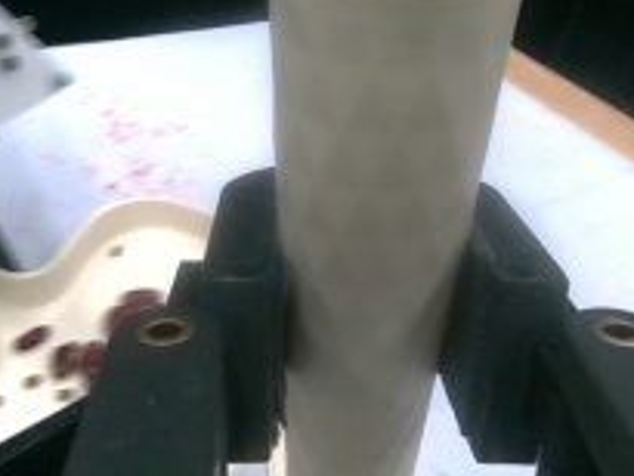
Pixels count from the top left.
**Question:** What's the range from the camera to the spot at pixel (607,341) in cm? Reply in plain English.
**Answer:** In camera coordinates, the spot at pixel (607,341) has a depth of 7.1 centimeters.

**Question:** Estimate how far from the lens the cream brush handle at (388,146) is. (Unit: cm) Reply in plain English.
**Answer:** The range from the camera to the cream brush handle at (388,146) is 6.9 centimeters.

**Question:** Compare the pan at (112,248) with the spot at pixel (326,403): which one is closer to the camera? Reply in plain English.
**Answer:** The pan at (112,248) and the spot at pixel (326,403) differ in depth, and the closer of them is the spot at pixel (326,403).

